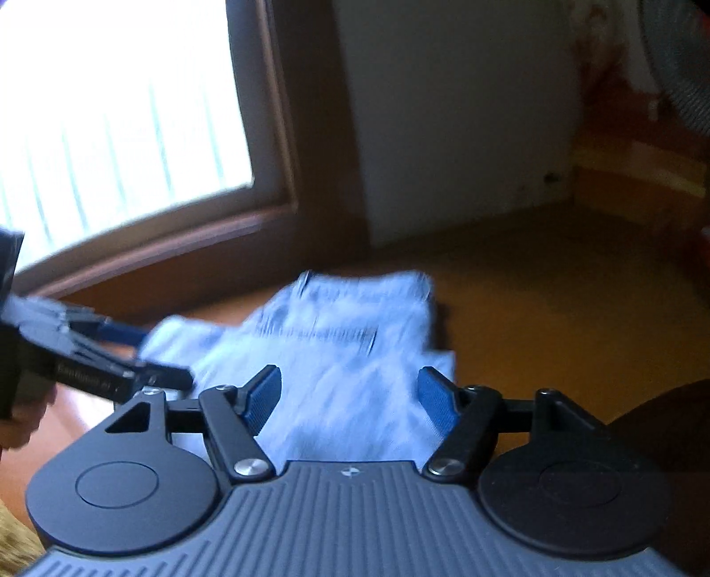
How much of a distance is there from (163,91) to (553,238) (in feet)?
2.227

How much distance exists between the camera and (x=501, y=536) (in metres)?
0.043

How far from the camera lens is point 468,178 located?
0.555 metres

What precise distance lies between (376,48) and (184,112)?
1.055ft

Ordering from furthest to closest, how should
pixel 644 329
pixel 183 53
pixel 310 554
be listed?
pixel 183 53, pixel 644 329, pixel 310 554

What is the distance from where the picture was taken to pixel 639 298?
283 millimetres

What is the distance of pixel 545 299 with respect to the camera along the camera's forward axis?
31.6 centimetres

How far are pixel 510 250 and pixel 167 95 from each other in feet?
1.936

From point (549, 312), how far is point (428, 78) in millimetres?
427

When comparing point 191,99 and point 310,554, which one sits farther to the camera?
point 191,99

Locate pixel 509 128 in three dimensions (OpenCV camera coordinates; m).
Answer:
(0.298, -0.351, 0.553)

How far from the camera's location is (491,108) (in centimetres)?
52.2

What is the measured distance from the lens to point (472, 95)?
497 millimetres

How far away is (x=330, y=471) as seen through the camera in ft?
0.202

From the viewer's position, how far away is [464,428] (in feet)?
0.256

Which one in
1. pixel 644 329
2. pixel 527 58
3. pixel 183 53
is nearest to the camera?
pixel 644 329

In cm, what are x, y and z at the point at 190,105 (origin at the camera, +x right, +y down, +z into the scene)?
(-27.5, -31.6, 40.8)

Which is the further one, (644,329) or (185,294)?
(185,294)

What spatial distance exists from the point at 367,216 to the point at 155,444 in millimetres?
444

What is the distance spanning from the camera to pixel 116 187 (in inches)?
15.89

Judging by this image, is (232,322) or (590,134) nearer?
(232,322)

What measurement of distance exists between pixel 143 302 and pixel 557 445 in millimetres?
474

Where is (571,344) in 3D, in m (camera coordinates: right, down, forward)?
(0.183, 0.036, 0.246)
